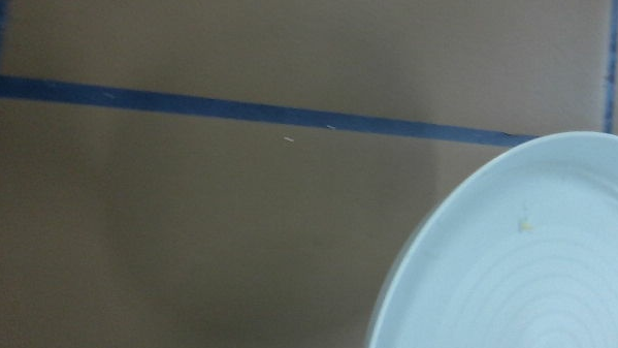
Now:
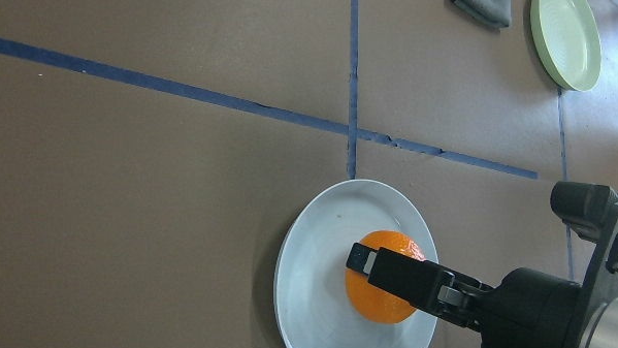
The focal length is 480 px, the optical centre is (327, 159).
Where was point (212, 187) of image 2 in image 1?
hidden
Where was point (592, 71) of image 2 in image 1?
out of view
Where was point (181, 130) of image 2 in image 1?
[428, 181]
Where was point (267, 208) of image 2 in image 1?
hidden
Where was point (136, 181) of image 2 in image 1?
[386, 247]
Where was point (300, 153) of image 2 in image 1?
hidden
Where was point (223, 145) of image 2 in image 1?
hidden
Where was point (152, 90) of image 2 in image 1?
[398, 137]
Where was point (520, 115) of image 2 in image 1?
out of view
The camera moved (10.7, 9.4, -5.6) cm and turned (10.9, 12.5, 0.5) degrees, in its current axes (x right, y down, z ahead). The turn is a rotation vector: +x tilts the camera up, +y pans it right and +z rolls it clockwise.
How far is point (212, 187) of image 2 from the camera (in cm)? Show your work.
Same point in image 1: hidden, so can't triangulate
Depth by eye ≈ 36.8 cm
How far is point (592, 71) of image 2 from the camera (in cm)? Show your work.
Same point in image 1: out of view, so can't triangulate
Depth by eye ≈ 78.6 cm
